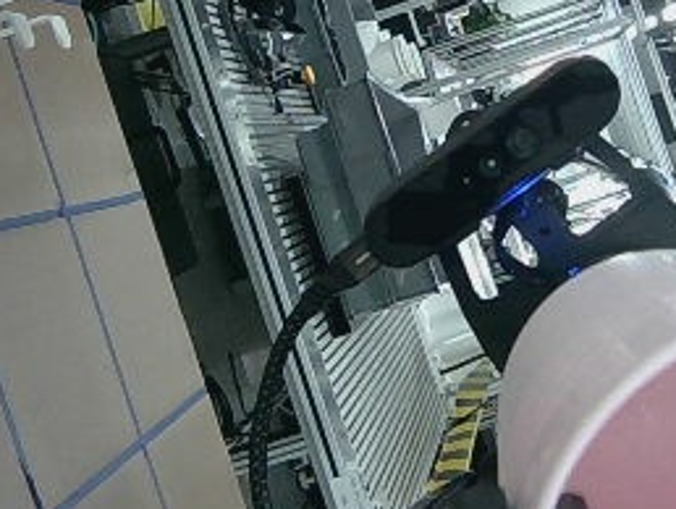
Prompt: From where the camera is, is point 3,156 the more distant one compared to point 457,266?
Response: Yep

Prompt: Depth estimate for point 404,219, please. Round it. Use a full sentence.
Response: From where the picture was taken, point 404,219 is about 35 cm away.

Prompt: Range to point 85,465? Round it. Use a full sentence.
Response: Point 85,465 is at a depth of 110 cm.

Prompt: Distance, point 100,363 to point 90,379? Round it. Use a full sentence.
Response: Taking depth into account, point 100,363 and point 90,379 are 4 cm apart.

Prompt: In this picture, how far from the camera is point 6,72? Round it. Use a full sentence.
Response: The z-distance from the camera to point 6,72 is 118 cm.

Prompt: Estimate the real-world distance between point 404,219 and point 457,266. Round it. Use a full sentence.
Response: A straight line from point 404,219 to point 457,266 would be 2 cm long.

